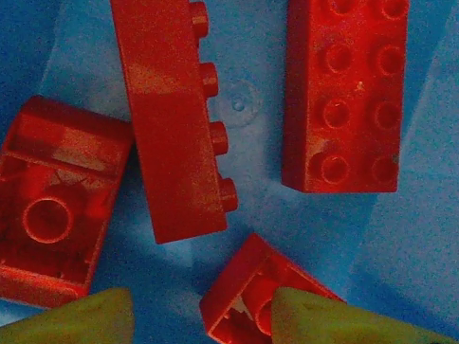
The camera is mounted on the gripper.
Which way in the frame, right or left, does the red lego at <64, 155> need to be nudged to align with the gripper? right
Keeping the glossy red studded brick at <160, 27> where it is, which way must the red lego at <64, 155> be moved to reach it, right or left? right
With respect to the picture, does the red lego at <64, 155> head down or up to reach the glossy red studded brick at <160, 27>? up
